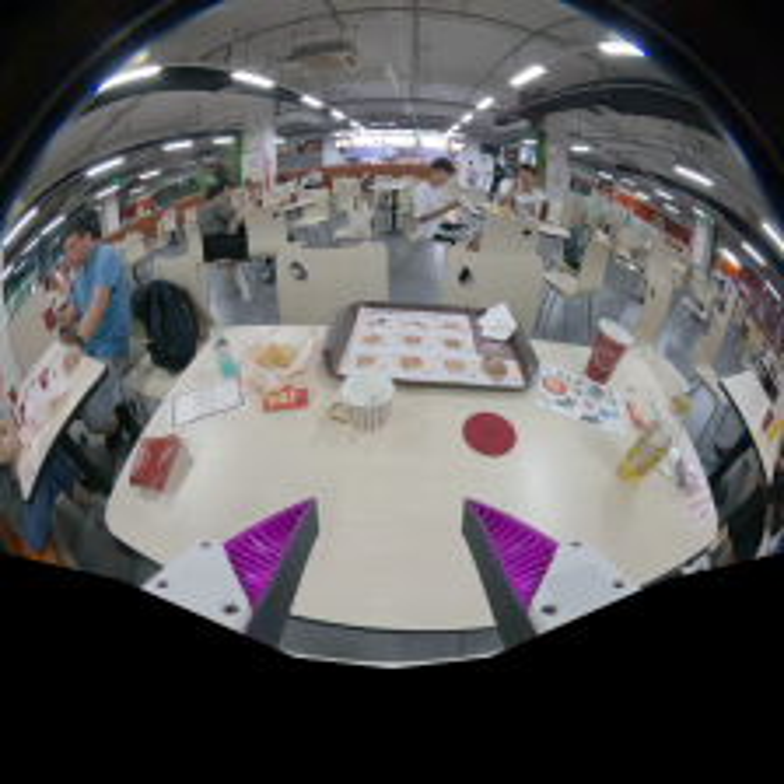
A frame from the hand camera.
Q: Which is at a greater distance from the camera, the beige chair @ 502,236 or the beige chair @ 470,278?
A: the beige chair @ 502,236
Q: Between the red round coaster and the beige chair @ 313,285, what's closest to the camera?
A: the red round coaster
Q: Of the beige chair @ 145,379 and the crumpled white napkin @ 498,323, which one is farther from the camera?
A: the beige chair
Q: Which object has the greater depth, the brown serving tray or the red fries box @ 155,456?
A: the brown serving tray
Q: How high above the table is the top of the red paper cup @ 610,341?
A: 122 millimetres
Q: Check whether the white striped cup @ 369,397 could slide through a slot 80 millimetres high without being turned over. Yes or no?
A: yes
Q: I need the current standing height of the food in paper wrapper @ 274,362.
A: 54 millimetres
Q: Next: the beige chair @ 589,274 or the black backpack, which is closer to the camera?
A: the black backpack
